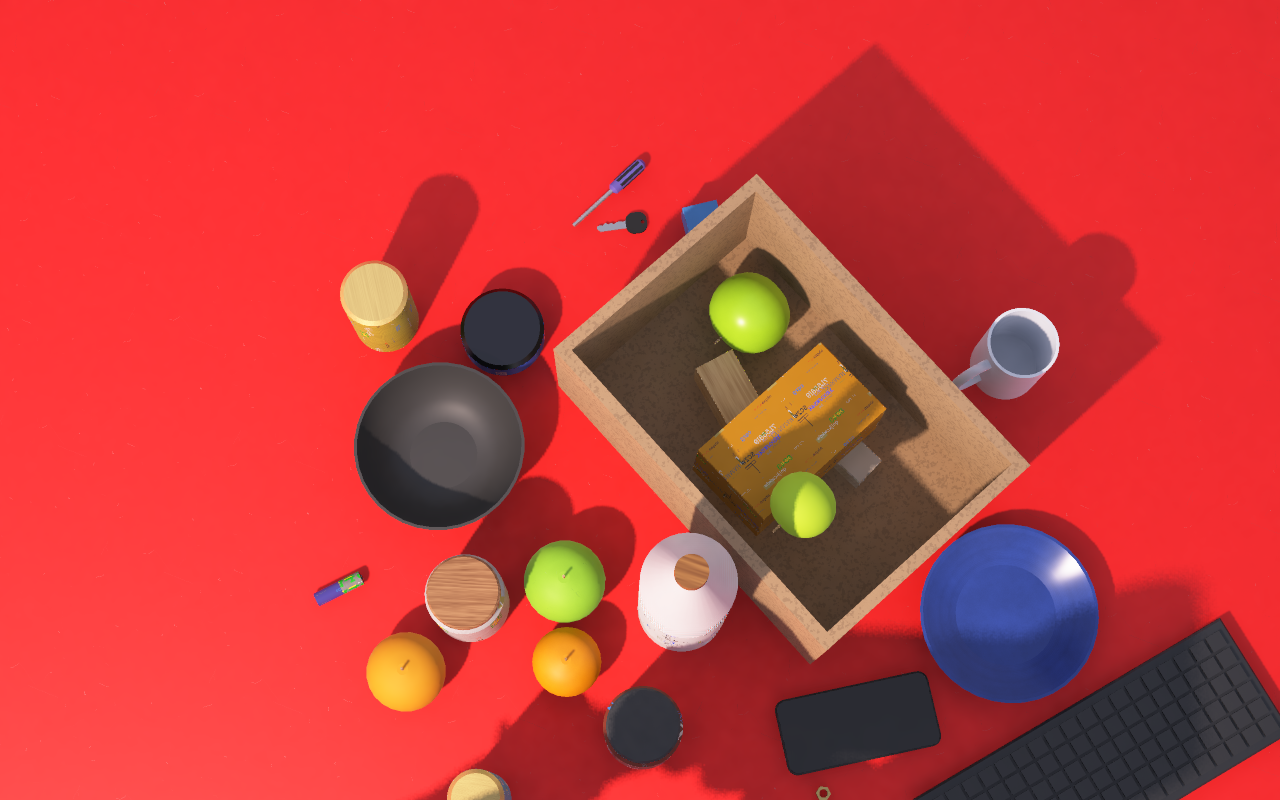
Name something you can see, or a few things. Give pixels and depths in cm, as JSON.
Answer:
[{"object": "key", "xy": [627, 224], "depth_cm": 216.4}, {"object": "jar", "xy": [467, 598], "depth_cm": 197.2}]

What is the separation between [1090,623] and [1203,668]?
120 millimetres

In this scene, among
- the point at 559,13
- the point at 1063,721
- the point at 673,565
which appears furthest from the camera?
the point at 559,13

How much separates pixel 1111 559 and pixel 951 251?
35.6 cm

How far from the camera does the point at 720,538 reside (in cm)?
195.7

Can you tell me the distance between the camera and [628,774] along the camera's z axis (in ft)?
6.747

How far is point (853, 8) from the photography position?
2.218 metres

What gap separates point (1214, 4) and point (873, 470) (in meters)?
0.631

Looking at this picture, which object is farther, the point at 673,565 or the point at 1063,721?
the point at 1063,721

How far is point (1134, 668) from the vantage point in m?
2.071

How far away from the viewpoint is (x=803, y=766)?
80.77 inches

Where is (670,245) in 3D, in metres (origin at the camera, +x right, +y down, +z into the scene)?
(0.032, -0.160, 2.164)

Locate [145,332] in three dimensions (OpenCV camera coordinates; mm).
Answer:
(-508, -69, 2140)

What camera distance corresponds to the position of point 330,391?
6.988ft

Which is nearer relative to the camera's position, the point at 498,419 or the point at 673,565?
the point at 673,565

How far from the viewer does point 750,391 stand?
2.081 m

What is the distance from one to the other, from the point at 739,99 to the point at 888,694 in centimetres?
63.8

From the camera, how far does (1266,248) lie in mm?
2169
